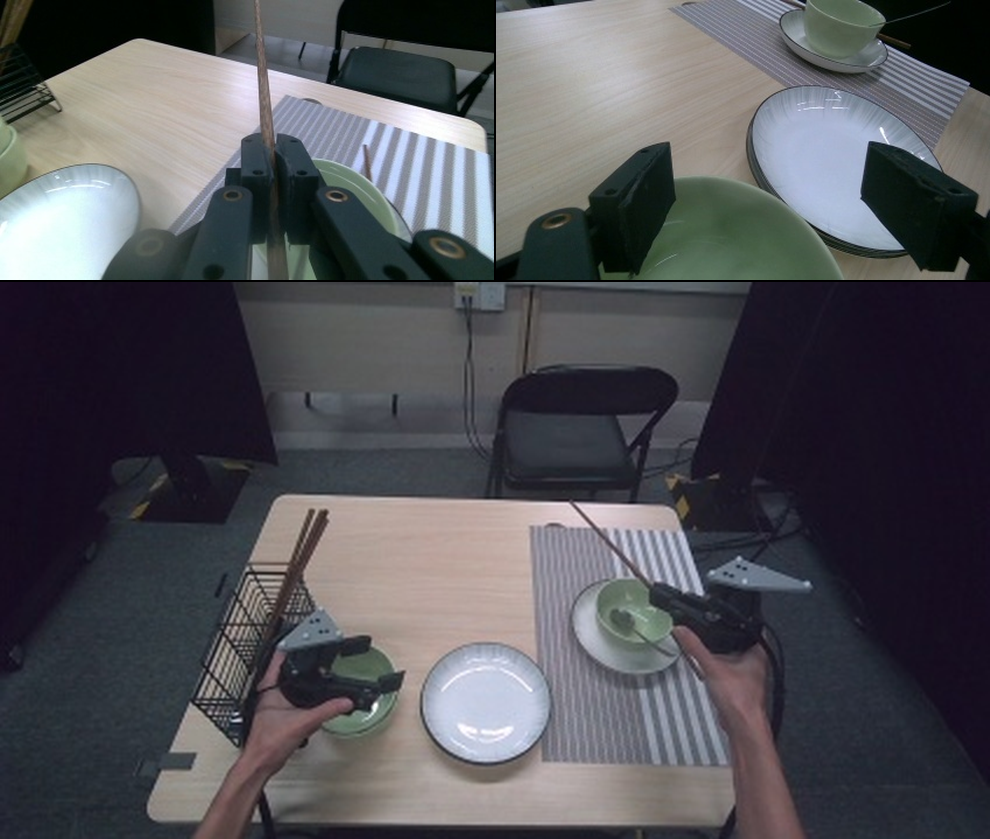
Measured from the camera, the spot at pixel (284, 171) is 3 inches away.
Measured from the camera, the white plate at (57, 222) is 11 inches away.
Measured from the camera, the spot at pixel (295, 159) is 3 inches away.
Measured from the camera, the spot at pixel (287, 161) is 3 inches away.
